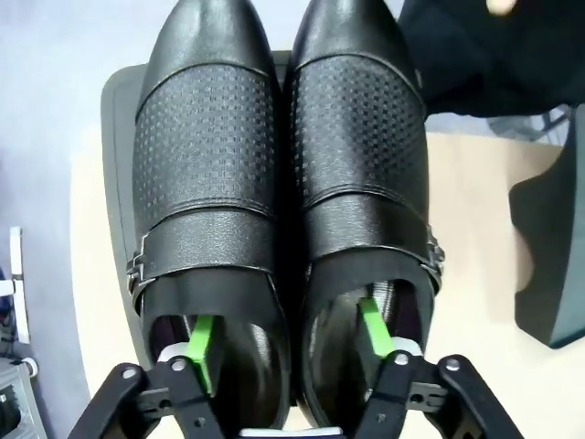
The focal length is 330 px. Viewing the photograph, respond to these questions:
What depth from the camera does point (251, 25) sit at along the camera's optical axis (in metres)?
0.153

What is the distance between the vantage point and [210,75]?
0.449 feet

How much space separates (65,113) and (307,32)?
147.2cm

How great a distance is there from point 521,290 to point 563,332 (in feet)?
0.247

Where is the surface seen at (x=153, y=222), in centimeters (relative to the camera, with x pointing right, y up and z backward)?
(-5.5, 0.1, -12.4)

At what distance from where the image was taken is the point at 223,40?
14.4 cm

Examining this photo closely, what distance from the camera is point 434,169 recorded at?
321mm

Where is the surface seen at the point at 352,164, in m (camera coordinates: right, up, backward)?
(0.024, 0.024, -0.131)

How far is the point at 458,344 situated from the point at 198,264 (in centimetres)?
31.0

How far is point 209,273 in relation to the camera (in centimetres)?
11.1

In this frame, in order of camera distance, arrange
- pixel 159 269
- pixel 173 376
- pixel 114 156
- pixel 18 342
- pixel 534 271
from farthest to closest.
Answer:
pixel 18 342
pixel 534 271
pixel 114 156
pixel 159 269
pixel 173 376

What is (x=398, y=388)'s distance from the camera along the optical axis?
0.288ft

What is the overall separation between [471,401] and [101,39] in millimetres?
1707

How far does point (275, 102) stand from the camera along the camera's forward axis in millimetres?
151

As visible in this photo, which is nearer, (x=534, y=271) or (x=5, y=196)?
(x=534, y=271)

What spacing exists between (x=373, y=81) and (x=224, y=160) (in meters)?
0.076

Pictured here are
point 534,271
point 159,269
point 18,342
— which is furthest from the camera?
point 18,342

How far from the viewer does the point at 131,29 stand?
1197mm

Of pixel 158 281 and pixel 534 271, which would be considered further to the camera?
pixel 534 271

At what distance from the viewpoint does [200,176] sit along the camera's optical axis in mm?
122

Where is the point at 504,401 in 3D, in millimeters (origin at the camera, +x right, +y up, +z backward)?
(263, -220, -309)

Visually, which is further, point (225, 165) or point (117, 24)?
point (117, 24)

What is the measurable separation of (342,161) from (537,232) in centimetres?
28.8
